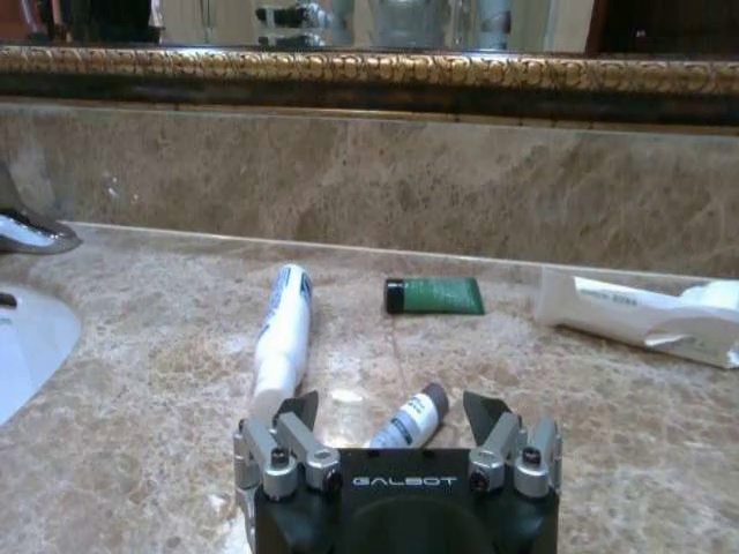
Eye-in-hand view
Need the closer of the small grey-capped white tube located at (410, 420) and the point at (557, 178) to the camera.
The small grey-capped white tube located at (410, 420)

Which has the larger depth value, the white wrapper located at (642, 314) or the point at (588, 112)?
The point at (588, 112)

Say which is more distant from the camera: the point at (311, 189) or the point at (365, 72).
The point at (311, 189)

please estimate depth for the point at (419, 186)
Use cm.
45.8 cm

Check: the point at (640, 91) nearer than 20 cm to camera? Reply YES or NO.
NO

Estimate how far from the lens the point at (536, 154) is. Use cm.
42.8 cm

